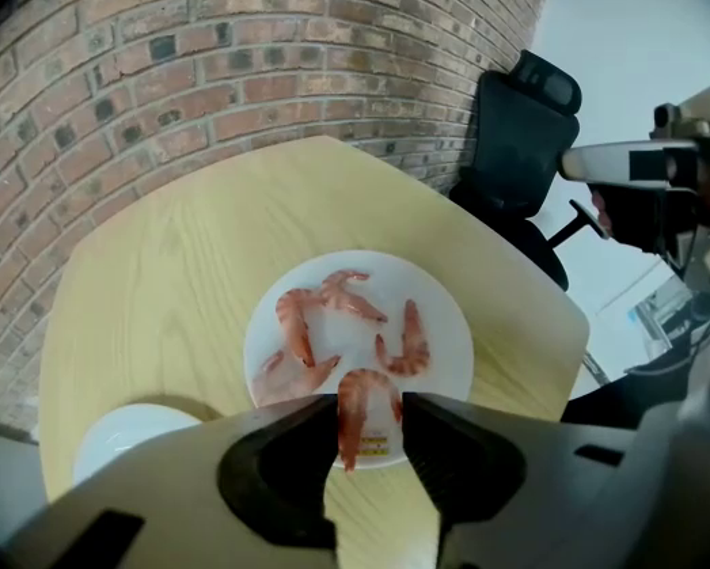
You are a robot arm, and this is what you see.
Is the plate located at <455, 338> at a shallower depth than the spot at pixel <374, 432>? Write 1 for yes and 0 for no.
0

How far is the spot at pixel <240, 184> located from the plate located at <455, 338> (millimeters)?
345 mm

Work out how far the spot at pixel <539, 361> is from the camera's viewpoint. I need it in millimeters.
127 mm

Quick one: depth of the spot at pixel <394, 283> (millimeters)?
158 mm

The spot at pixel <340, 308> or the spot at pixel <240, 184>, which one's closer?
the spot at pixel <340, 308>

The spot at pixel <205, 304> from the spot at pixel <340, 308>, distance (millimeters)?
116 mm

